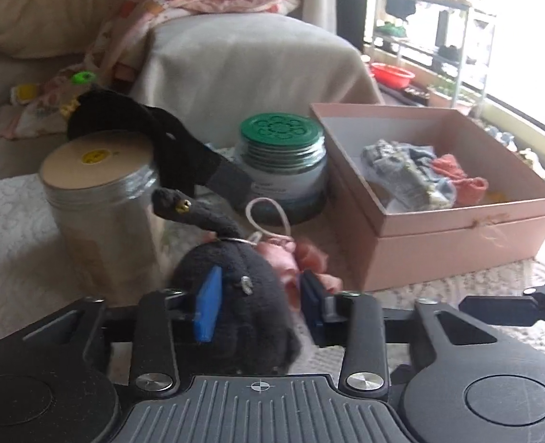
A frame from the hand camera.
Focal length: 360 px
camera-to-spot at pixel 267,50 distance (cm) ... 35
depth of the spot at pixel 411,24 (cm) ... 212
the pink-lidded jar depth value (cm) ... No pink-lidded jar in this image
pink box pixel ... 449,230
